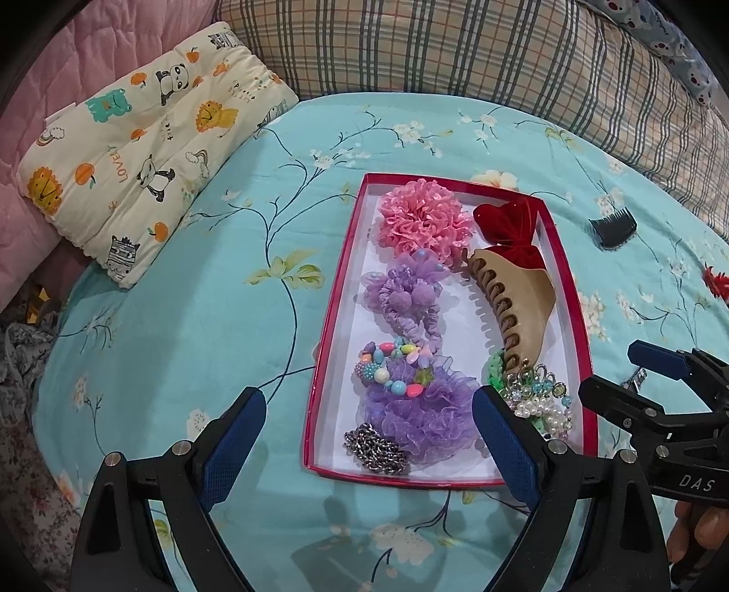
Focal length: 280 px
estimated depth of the spot at [294, 227] (centimetres):
29.4
estimated depth of the spot at [394, 87] (centimetres):
39.6
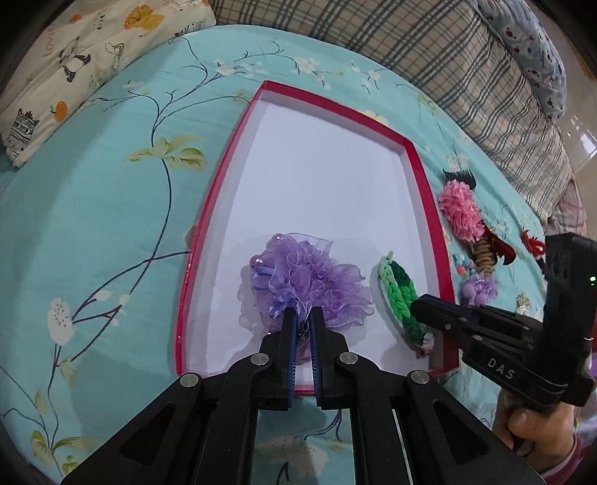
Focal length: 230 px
estimated depth of the spot at [338, 70] (centimetres):
30.6
estimated depth of the spot at [347, 162] (centimetres):
23.9
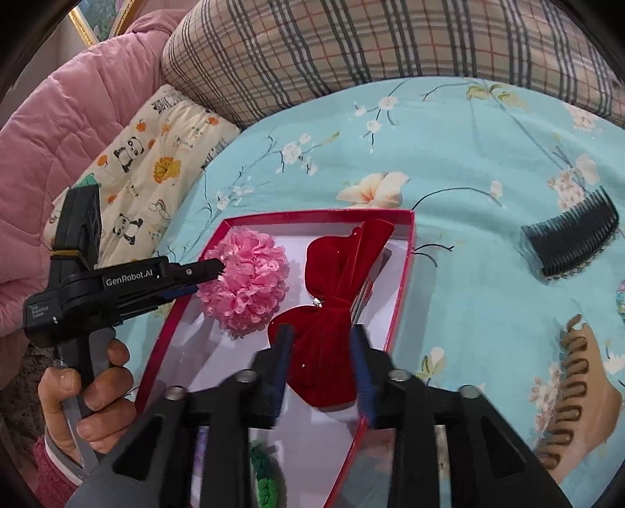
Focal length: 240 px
estimated depth of the spot at [515, 301] (centimetres):
11.2
estimated depth of the spot at [465, 286] (centimetres):
13.2
